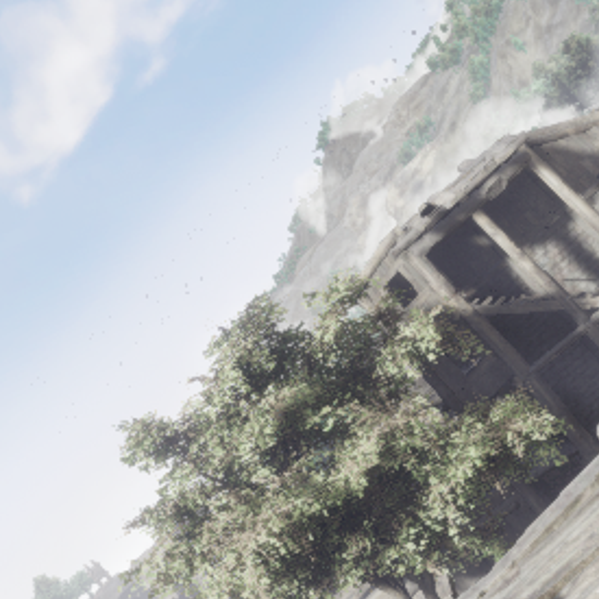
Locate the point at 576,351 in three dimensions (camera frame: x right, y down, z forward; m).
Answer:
(9.16, 1.76, 22.90)

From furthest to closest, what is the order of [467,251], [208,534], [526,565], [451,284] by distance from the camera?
[467,251], [451,284], [208,534], [526,565]

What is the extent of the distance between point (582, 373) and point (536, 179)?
657 centimetres

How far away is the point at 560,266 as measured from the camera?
23.0 meters

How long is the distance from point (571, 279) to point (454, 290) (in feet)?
11.4

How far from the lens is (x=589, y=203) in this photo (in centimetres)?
2087

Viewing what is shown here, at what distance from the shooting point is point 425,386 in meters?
31.2

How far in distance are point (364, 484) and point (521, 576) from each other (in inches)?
253

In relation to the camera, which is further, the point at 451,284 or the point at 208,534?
the point at 451,284

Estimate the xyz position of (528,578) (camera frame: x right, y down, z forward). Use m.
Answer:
(2.56, 3.12, 7.65)

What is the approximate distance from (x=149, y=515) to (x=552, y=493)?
14.6m

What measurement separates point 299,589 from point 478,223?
1187 cm

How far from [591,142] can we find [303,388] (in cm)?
1378

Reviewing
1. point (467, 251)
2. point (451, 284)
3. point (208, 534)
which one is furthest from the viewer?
point (467, 251)

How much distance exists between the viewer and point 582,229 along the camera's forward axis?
2289cm

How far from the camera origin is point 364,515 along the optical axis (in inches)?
576

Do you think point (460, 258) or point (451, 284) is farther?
point (460, 258)

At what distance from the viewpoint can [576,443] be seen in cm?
2073

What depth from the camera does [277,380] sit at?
55.4 feet

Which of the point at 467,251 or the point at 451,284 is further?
the point at 467,251

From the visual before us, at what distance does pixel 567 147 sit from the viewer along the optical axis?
905 inches

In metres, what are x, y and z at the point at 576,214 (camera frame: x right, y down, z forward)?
(9.06, -2.74, 22.82)

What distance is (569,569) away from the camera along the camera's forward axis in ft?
22.7
